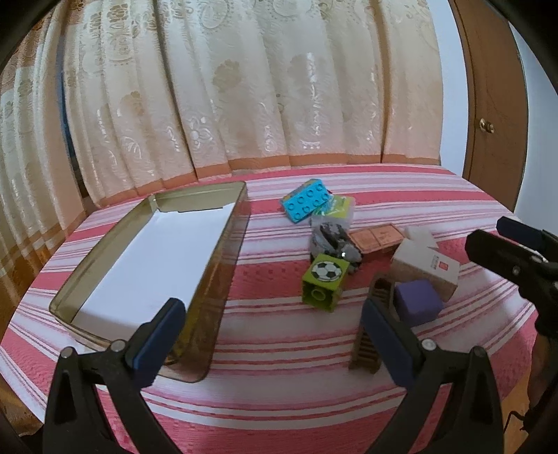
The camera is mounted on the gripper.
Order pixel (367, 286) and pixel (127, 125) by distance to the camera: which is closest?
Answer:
Closer: pixel (367, 286)
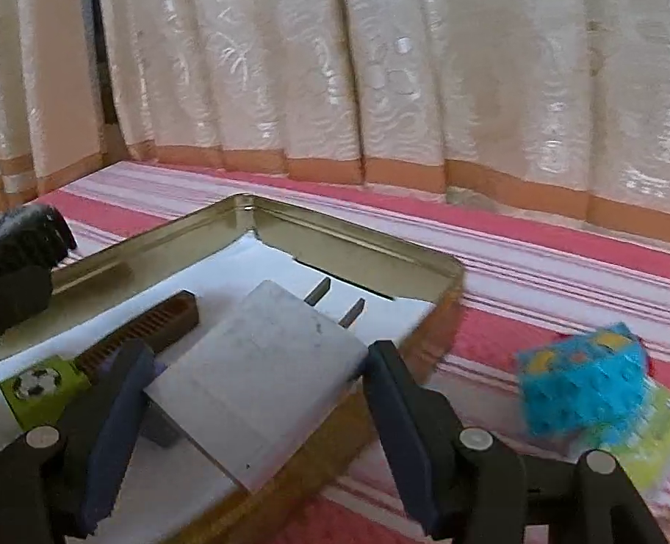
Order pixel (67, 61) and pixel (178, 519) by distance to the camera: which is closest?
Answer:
Closer: pixel (178, 519)
